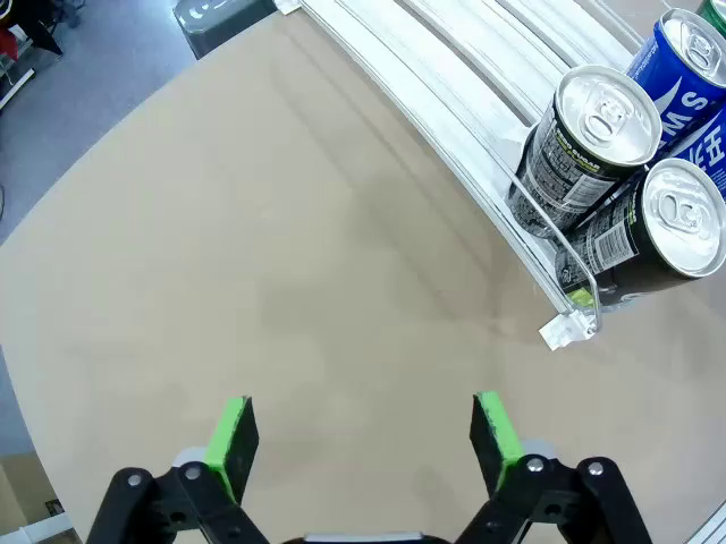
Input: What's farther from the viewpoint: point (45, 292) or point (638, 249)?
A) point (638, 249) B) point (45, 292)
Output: B
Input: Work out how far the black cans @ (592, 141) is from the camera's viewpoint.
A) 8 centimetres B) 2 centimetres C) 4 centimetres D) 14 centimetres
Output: D
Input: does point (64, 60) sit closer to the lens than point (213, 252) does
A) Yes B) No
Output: B
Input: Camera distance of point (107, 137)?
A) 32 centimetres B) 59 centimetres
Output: A
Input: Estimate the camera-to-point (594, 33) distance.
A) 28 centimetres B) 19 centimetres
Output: A
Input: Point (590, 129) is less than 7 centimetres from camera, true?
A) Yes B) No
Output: B
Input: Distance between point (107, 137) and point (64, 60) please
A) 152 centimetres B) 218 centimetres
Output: B
